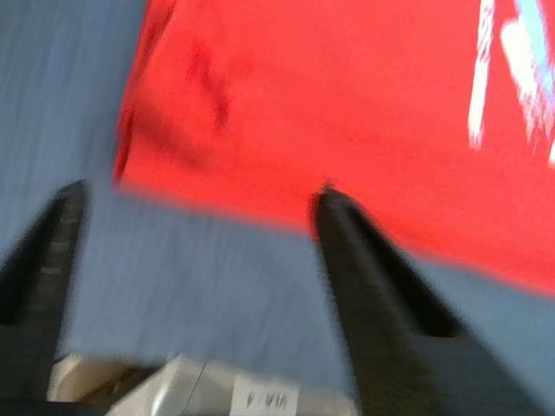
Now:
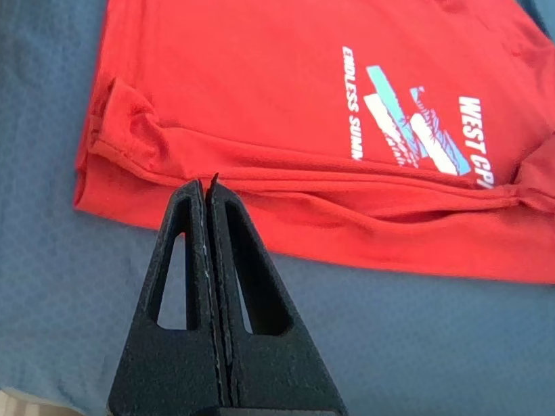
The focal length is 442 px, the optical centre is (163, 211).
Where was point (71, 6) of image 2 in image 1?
out of view
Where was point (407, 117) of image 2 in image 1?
[551, 57]
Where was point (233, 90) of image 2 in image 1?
[329, 19]
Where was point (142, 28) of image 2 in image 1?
out of view
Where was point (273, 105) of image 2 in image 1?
[378, 42]
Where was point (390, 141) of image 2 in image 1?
[523, 91]
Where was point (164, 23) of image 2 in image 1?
out of view
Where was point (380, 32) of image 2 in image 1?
out of view
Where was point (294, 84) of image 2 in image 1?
[412, 10]
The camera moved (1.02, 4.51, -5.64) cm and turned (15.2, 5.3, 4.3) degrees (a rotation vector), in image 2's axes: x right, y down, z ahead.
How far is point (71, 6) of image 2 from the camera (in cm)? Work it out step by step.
In image 1: out of view, so can't triangulate
Depth by eye: about 30.0 cm
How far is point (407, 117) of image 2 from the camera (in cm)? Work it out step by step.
In image 1: (551, 57)
Lens distortion: too large to triangulate
Depth by eye: about 39.4 cm
